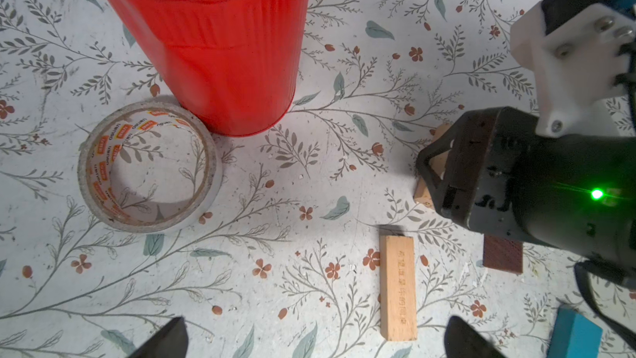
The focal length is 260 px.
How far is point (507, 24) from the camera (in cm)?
30.1
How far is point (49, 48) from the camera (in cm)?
21.3
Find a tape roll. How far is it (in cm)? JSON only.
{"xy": [148, 167], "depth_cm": 20.8}
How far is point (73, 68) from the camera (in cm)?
21.3
